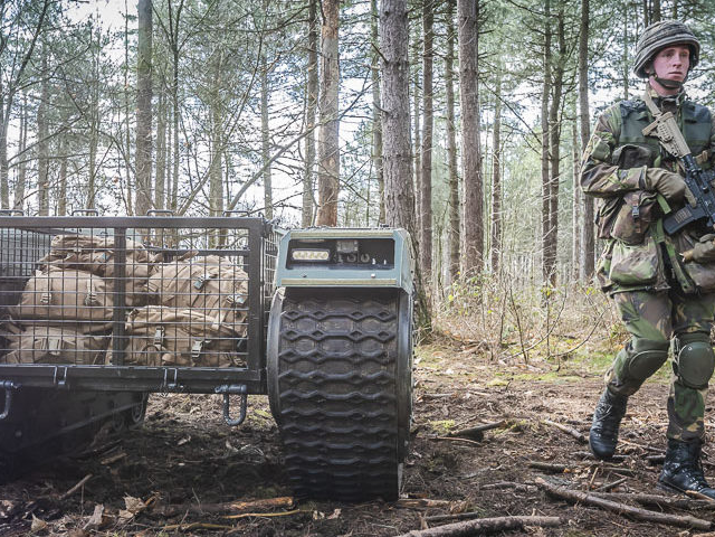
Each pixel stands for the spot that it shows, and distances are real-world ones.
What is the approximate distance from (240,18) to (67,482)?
5.64m

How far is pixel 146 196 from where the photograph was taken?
740 cm

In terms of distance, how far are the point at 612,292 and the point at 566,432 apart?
1.18 metres

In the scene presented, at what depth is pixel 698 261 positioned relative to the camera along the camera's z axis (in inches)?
125

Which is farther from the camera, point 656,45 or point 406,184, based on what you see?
point 406,184

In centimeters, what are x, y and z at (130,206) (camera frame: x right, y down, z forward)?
(-242, -66, 700)

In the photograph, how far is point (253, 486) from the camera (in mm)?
3155

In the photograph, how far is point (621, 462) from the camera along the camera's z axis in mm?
3583

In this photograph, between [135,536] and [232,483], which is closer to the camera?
[135,536]

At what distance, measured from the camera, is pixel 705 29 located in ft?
60.6

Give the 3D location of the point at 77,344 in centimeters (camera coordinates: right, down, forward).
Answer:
(-119, 32, 279)

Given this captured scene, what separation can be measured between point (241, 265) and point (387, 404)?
1.05 metres

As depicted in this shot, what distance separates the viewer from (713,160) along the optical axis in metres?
3.43

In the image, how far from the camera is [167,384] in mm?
2664

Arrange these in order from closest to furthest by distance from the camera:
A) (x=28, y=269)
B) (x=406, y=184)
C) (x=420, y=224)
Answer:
(x=28, y=269) < (x=406, y=184) < (x=420, y=224)

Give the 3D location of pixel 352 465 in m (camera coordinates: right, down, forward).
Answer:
(-0.02, 0.76, 2.55)

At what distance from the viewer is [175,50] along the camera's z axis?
5.71 metres

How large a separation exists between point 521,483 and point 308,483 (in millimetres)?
1091

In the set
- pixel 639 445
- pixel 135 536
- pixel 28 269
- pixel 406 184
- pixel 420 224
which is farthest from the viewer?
pixel 420 224

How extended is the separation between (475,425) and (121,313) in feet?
8.12

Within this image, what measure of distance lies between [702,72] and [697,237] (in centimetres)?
1669

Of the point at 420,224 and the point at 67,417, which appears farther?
the point at 420,224

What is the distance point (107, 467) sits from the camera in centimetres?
349
